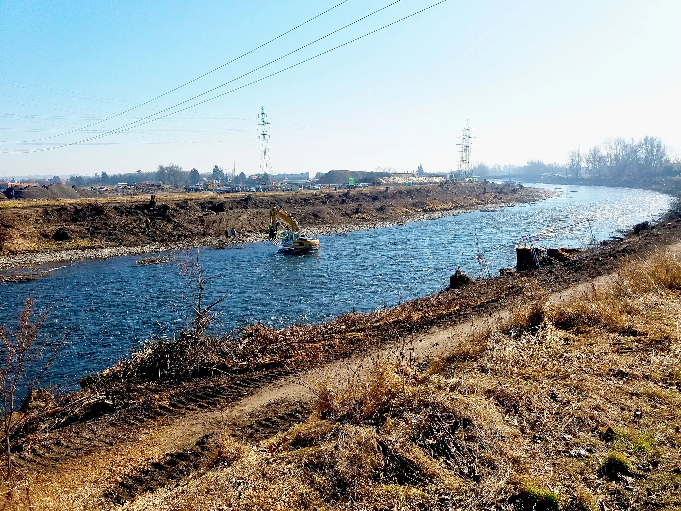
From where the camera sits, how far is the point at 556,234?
130 feet

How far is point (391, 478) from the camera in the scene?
4688 millimetres

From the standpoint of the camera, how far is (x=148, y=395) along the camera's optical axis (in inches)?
308

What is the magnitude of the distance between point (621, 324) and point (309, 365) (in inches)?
253

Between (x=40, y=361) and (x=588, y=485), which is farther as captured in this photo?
(x=40, y=361)

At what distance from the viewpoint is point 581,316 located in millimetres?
9391

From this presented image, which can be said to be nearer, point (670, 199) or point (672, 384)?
point (672, 384)

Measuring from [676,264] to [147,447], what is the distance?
13643 mm

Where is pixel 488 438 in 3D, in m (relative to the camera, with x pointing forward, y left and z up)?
(5.04, -1.75, -2.15)

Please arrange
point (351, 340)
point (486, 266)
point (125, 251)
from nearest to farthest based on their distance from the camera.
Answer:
point (351, 340) < point (486, 266) < point (125, 251)

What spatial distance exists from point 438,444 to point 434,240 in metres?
36.1

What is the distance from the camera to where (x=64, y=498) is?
4613 mm

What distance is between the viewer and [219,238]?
43.9 metres

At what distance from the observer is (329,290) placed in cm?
2298

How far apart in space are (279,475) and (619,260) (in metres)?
17.6

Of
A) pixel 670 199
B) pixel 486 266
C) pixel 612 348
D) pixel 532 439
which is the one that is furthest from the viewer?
pixel 670 199

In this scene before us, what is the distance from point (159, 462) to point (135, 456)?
50 cm

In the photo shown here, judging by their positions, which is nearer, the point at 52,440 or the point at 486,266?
the point at 52,440

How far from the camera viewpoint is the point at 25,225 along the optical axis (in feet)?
123

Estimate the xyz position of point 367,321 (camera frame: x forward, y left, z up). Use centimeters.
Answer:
(1222, -78, -188)

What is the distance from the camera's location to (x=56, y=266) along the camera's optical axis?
30672 mm

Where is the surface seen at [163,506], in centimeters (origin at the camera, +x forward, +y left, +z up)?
(441, 182, -259)

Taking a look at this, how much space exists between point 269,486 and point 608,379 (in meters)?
5.34
